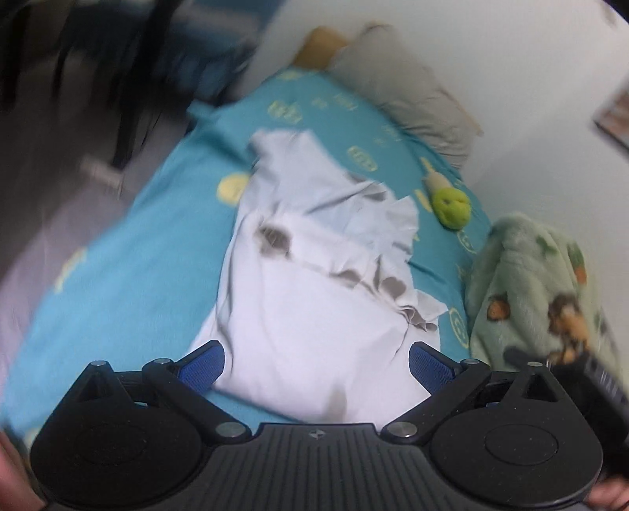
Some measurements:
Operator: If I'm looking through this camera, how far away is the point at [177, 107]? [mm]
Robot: 1005 mm
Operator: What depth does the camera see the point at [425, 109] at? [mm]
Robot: 962 mm
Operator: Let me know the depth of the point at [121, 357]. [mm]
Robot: 179 mm
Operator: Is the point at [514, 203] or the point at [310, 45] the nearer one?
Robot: The point at [310, 45]
